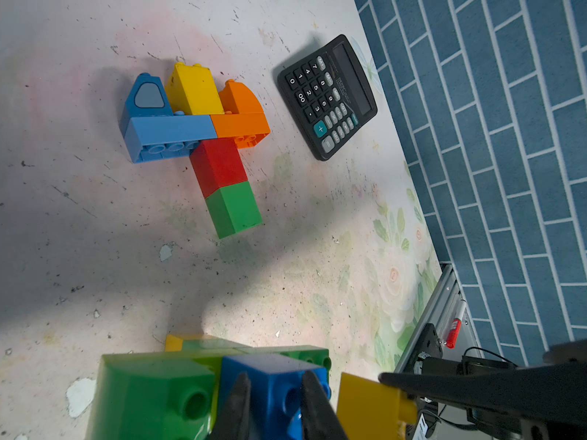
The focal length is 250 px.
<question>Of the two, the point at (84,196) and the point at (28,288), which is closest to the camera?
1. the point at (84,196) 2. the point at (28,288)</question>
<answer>2.</answer>
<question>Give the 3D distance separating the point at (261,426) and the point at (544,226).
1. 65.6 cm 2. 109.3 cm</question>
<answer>1.</answer>
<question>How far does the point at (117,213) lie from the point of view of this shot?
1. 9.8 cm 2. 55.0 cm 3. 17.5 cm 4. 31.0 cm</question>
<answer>3.</answer>
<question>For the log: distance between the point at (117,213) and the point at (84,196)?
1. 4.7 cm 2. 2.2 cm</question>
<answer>2.</answer>
